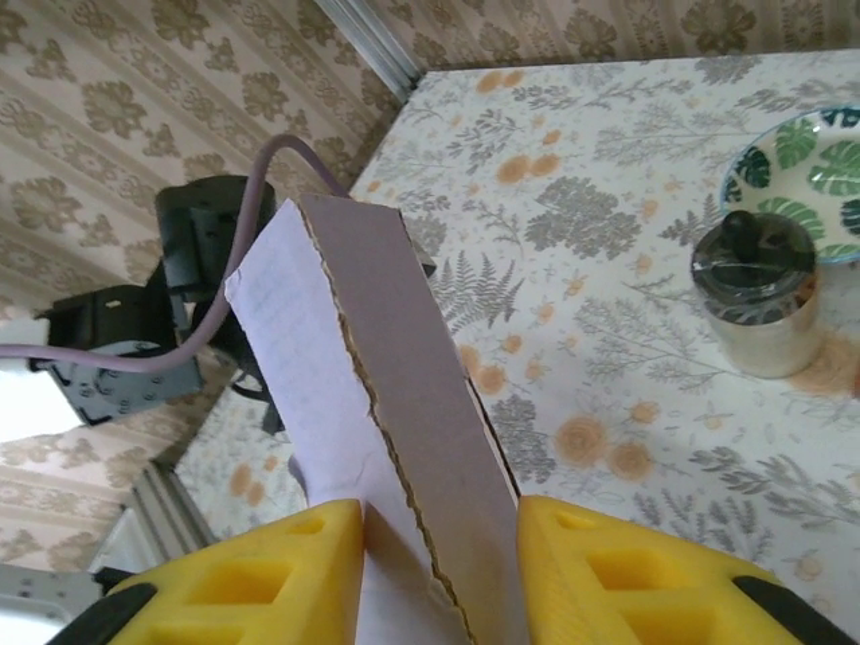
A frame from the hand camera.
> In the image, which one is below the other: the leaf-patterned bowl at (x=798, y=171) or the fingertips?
the fingertips
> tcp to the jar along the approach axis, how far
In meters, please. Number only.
0.202
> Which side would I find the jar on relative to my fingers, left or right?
right
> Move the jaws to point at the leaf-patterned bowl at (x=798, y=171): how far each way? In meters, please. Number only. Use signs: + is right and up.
0.275, 0.010
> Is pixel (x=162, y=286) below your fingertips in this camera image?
no
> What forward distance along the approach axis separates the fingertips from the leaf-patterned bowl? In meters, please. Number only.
0.328
